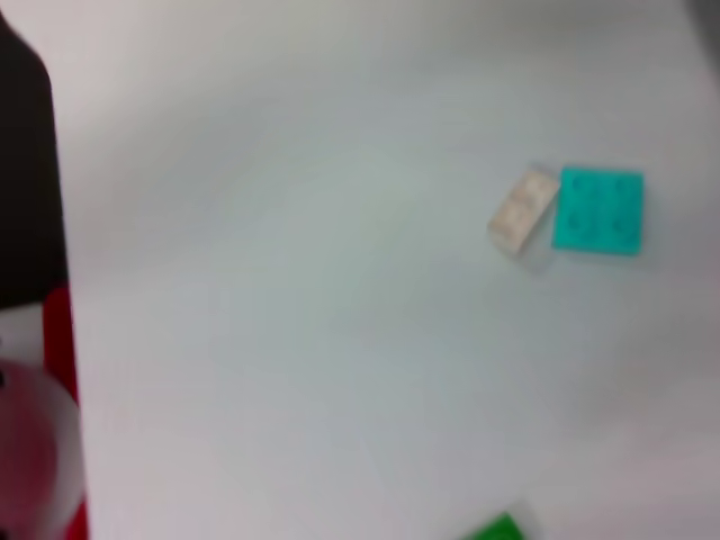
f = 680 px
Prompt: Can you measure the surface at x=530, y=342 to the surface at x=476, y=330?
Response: Around 21 millimeters.

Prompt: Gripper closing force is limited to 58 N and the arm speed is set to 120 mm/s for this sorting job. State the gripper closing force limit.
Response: 58 N

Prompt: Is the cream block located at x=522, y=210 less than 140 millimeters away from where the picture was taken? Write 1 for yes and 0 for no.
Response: 0

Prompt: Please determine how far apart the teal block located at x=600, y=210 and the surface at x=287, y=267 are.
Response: About 128 millimeters, straight-line.

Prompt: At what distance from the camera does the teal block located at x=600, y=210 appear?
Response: Depth: 267 millimeters.

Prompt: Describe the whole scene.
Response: A slightly blurry view looks down on a plain white surface with a few toy bricks on it. A teal brick and a cream one sit close together on the right, and part of a green piece shows at the bottom edge. Dark, red and pinkish shapes are visible along the left edge.

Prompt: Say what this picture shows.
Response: It shows a few small toy bricks on a white surface, with dark and red shapes at the left edge.

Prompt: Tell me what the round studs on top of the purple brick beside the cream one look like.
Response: The brick beside the cream one is teal, not purple, and its studs are in a two-by-two layout.

